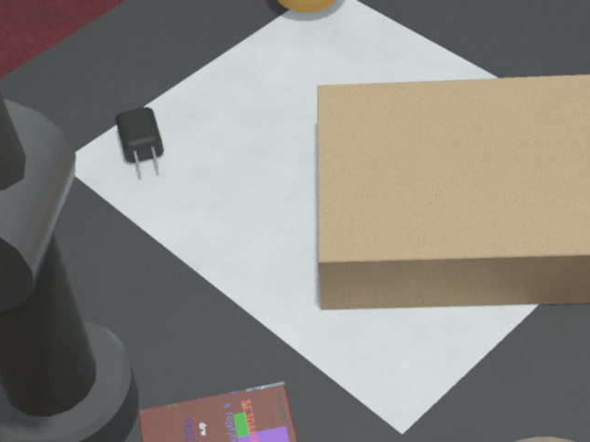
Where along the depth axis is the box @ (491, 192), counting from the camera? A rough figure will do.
0.70 meters
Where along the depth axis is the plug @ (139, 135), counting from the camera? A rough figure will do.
0.79 meters
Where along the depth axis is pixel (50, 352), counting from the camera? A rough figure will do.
0.59 meters
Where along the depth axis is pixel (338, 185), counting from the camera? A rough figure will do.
0.72 meters
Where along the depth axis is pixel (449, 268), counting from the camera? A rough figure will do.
0.68 meters
